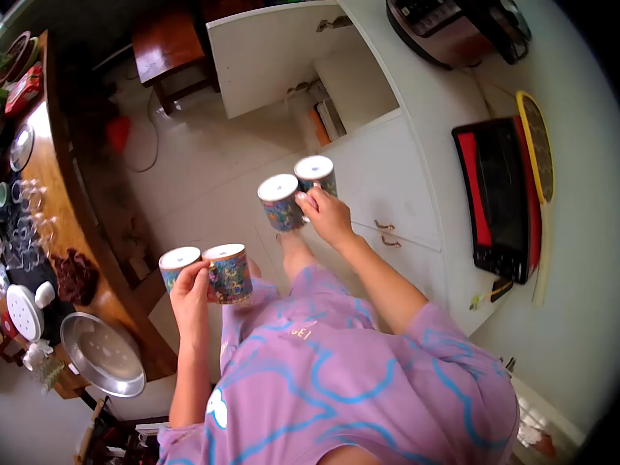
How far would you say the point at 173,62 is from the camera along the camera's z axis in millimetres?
598

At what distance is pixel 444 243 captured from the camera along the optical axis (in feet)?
1.708

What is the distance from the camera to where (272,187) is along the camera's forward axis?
1.617 feet

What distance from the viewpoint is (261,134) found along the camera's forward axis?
3.770 feet

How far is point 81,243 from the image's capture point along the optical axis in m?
0.384

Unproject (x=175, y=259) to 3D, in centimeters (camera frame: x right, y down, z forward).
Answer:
(-26.1, 5.2, 40.8)

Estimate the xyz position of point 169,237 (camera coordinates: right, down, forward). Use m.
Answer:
(-0.727, 0.020, 1.079)

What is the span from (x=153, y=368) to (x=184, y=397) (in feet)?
1.080

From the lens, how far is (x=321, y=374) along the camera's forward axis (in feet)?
0.659

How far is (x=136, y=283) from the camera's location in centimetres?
68.0

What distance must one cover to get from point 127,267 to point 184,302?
57.3 cm

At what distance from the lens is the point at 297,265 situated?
76.6 centimetres

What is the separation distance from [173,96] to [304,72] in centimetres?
61.3

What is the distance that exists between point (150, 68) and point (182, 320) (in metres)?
0.866

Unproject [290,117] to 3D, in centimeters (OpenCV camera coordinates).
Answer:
(-9.2, -61.8, 116.9)

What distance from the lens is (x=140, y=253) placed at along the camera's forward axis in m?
0.796

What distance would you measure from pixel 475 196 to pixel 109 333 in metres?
0.965
